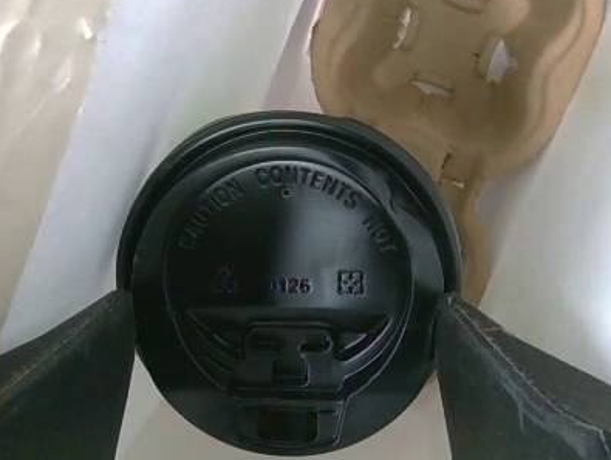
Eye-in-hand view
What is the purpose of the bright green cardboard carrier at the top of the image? The carrier is brown, not green; it appears to hold cups.
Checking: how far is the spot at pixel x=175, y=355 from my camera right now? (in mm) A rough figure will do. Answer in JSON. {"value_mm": 144}
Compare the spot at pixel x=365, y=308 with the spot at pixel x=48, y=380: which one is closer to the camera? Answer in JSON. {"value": "spot at pixel x=48, y=380"}
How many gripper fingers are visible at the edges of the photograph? Two gripper fingers.
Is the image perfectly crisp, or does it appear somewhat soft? It appears somewhat soft.
